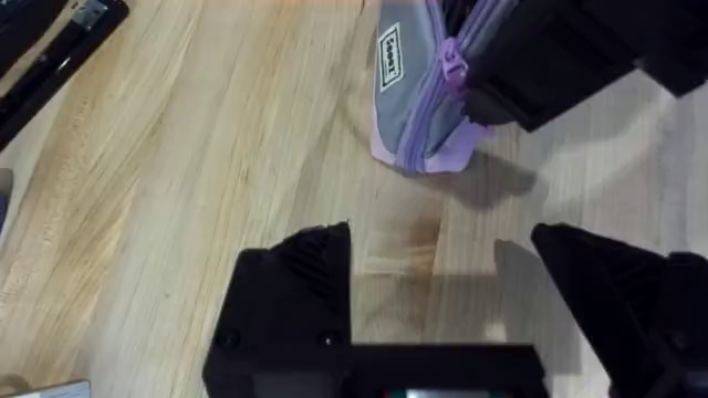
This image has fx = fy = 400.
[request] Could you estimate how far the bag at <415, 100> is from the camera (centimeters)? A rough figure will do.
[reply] 23 centimeters
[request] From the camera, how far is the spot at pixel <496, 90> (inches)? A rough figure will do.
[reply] 6 inches
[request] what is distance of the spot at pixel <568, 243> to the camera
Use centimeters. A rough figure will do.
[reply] 17 centimeters
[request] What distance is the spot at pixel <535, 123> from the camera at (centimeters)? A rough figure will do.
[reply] 16 centimeters
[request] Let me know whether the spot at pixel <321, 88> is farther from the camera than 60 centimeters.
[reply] nope
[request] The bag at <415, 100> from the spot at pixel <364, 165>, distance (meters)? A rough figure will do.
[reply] 0.08 meters
